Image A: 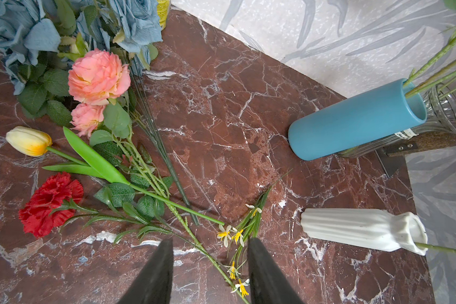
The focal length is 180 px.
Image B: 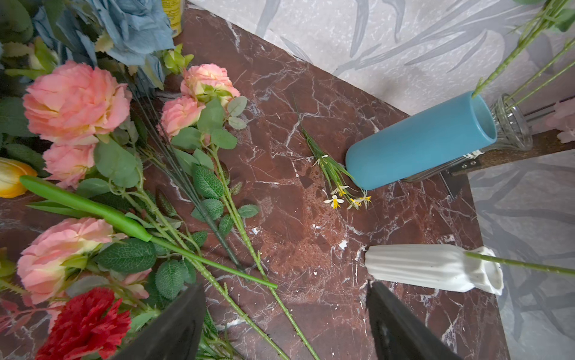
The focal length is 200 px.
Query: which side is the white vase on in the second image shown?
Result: Right.
